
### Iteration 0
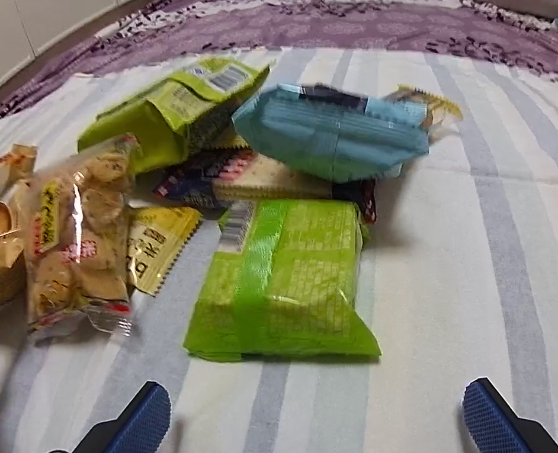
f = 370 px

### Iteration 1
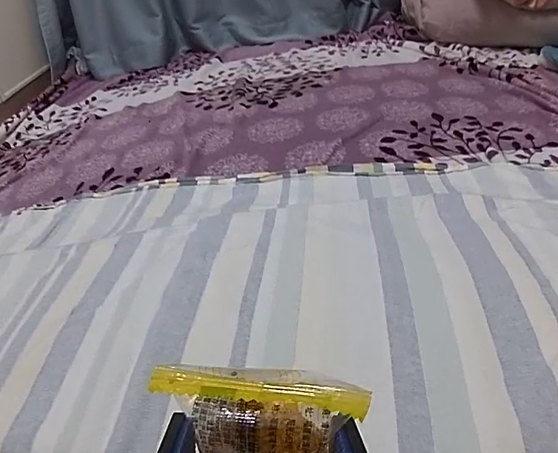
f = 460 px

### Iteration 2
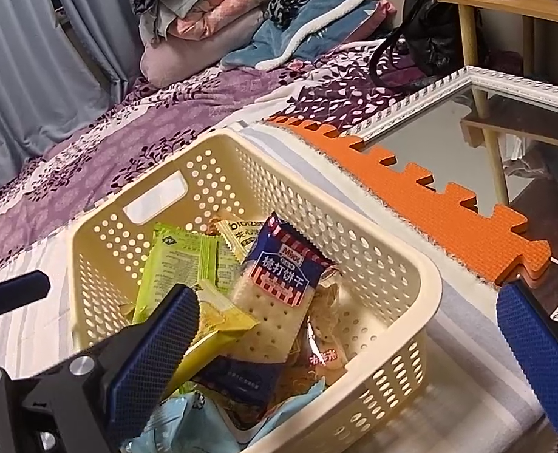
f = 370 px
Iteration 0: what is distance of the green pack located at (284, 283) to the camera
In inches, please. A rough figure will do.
5
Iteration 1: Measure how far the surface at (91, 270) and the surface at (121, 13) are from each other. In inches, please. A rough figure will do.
46
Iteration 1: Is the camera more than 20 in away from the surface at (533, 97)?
yes
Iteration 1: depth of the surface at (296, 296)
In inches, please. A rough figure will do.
12
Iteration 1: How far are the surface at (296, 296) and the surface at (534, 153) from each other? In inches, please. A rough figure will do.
20
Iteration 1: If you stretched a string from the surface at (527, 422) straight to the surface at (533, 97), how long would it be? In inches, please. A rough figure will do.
31
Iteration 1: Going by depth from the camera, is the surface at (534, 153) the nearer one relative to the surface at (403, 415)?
no
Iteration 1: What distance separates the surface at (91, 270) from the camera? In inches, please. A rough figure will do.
16
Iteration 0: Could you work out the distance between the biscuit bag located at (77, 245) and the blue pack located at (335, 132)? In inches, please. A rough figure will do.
5
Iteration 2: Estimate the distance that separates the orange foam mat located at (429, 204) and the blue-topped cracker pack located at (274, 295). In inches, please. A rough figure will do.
7
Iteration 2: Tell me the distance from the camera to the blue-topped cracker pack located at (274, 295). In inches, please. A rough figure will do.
9
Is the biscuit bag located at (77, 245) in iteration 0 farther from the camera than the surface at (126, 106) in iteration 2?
no
